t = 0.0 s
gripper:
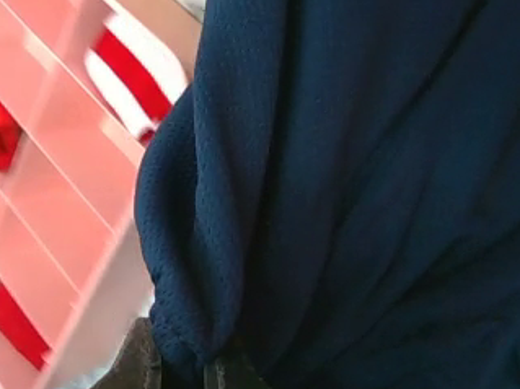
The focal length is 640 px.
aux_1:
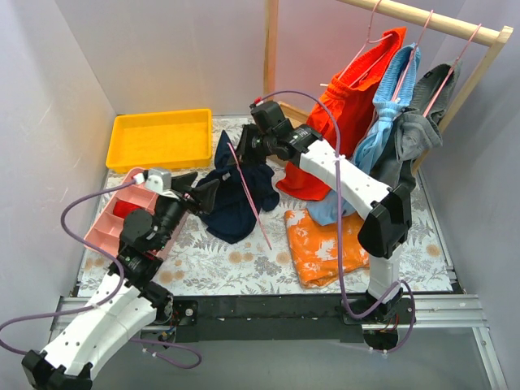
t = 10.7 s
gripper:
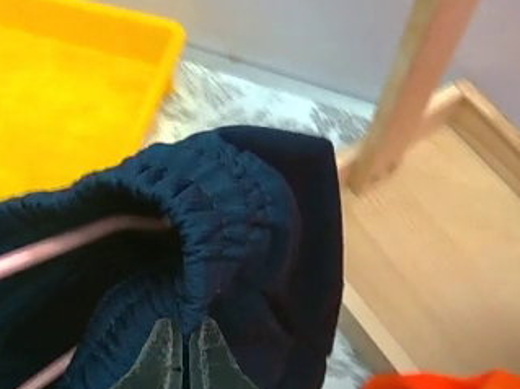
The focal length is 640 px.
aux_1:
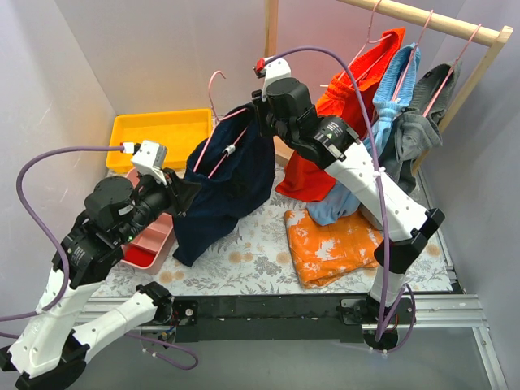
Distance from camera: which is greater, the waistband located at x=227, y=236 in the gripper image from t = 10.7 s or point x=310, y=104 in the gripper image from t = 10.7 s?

Point x=310, y=104 in the gripper image from t = 10.7 s

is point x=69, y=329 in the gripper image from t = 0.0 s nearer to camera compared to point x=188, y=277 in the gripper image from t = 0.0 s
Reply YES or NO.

NO

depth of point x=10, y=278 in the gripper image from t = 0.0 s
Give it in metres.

0.472 metres

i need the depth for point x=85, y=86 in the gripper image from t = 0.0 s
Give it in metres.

0.392 metres

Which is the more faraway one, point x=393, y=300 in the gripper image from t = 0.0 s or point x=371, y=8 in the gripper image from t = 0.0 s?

Point x=393, y=300 in the gripper image from t = 0.0 s

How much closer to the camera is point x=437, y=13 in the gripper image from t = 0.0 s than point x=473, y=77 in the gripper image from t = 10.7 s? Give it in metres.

0.455 metres

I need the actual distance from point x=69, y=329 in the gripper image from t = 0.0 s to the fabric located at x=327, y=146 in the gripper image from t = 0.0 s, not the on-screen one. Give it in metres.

0.304 metres

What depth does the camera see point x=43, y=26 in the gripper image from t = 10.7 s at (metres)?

0.692 metres

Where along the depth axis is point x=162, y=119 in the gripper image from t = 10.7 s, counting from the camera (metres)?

0.665 metres

